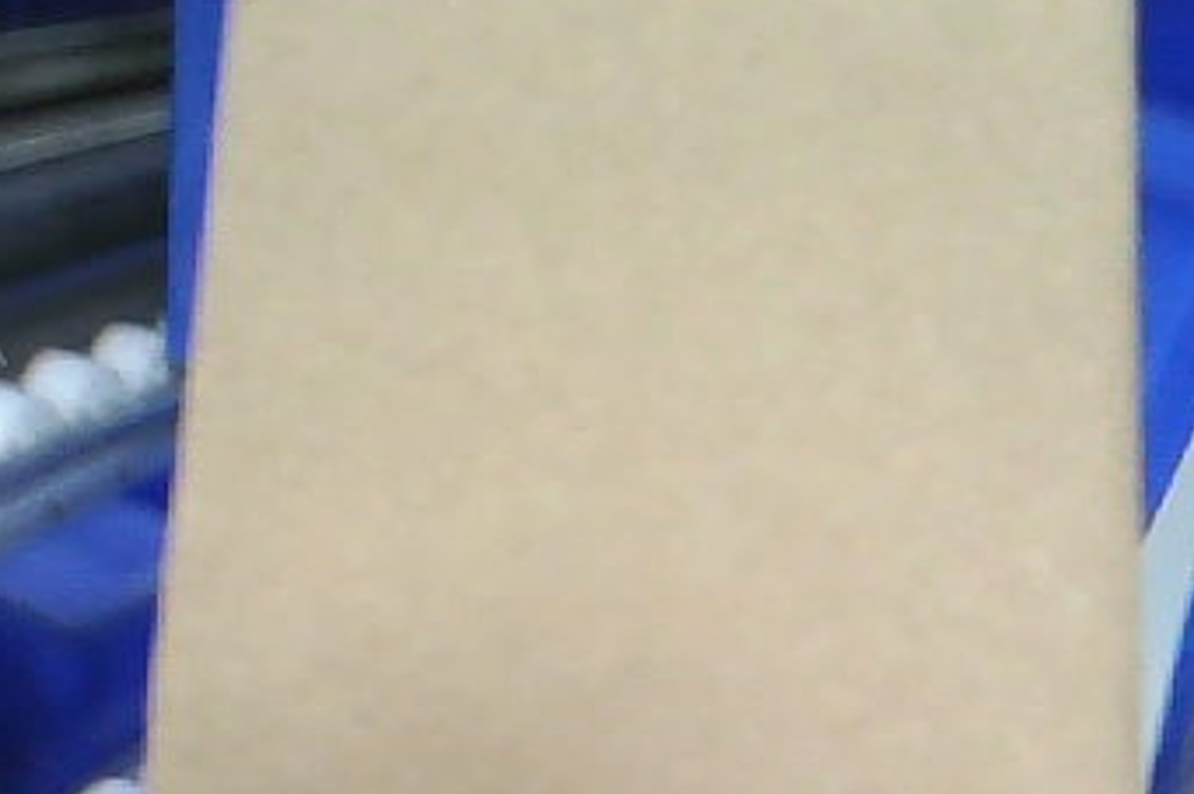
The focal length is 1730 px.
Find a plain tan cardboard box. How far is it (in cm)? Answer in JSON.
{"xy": [649, 540], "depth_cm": 8.9}
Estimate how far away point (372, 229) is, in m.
0.10
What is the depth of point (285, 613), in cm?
9.1
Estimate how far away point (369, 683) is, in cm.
9.0
